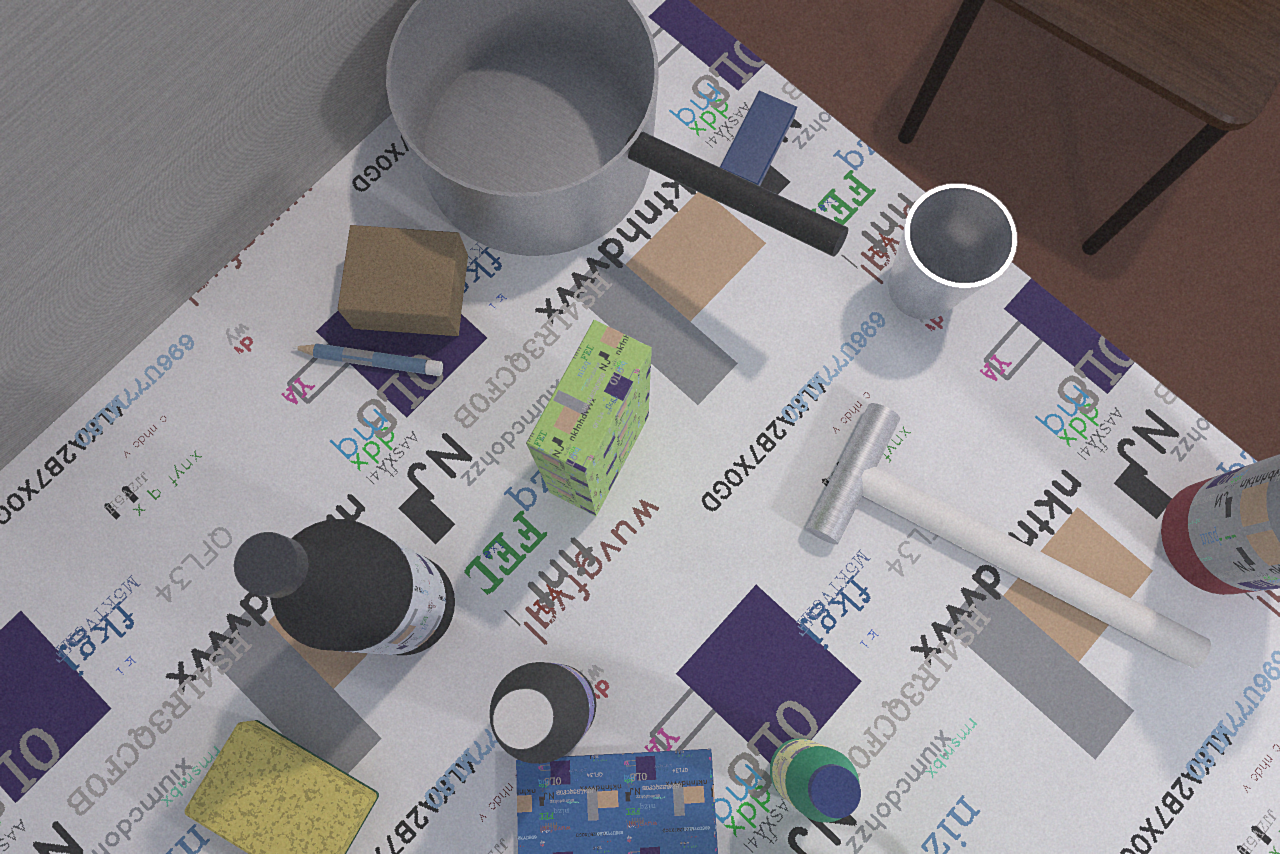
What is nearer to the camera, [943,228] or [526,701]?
[526,701]

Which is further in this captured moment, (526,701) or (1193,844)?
(1193,844)

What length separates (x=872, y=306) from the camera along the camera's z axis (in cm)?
83.8

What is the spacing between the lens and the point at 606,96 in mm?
877

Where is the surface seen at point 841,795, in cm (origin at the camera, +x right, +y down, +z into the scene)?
(12.1, 22.1, 62.1)

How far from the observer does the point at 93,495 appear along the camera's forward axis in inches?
31.52

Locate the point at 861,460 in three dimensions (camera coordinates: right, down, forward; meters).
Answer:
(0.167, 0.025, 0.781)

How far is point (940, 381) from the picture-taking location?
823mm

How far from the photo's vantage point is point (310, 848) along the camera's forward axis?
71.0cm

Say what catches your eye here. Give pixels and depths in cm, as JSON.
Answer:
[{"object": "block", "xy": [759, 137], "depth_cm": 85.2}, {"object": "cup", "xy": [950, 249], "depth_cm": 82.2}]

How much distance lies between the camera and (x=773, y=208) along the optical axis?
0.71m

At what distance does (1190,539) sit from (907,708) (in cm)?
24.0

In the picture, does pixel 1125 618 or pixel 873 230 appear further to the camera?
pixel 873 230

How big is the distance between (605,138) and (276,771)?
0.55 metres

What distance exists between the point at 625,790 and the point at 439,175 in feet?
1.51

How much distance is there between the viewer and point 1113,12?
1.41m

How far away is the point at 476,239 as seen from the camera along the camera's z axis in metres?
0.84

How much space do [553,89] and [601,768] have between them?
1.808ft
